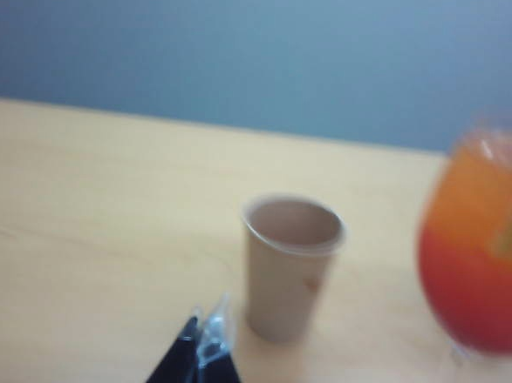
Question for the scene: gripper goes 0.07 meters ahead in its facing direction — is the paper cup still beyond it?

Yes

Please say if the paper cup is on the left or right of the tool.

Right

